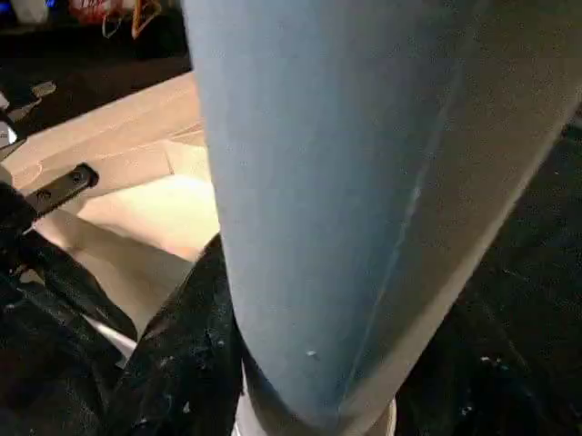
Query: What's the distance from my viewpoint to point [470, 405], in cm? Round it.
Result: about 6 centimeters
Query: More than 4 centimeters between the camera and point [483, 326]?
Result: yes
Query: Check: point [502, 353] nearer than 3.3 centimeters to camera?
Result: no
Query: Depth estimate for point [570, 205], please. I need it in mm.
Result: about 271 millimeters
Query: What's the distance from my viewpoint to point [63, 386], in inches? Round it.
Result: about 6 inches
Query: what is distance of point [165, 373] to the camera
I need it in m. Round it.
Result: about 0.06 meters
